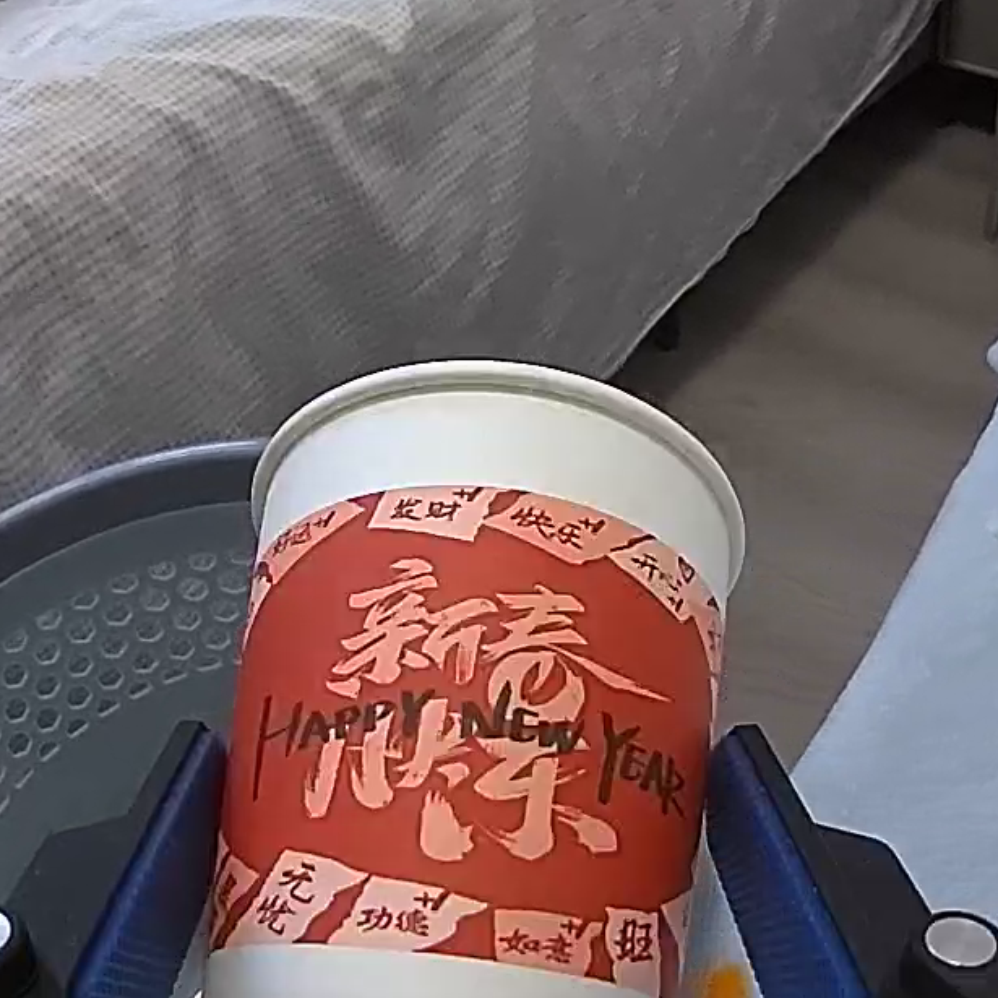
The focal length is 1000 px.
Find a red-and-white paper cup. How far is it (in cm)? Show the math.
Pixel: (499, 557)
Endpoints: (234, 712), (704, 759)
Apparent size = √((704 − 234)² + (759 − 712)²) = 472 px
Physical size ≈ 5.3 cm
Depth = focal length × physical size ÷ apparent size = 1000 × 5.3 ÷ 472 = 11.2 cm
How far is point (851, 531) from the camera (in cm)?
85.6
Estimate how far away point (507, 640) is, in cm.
10.2
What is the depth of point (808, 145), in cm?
104.5
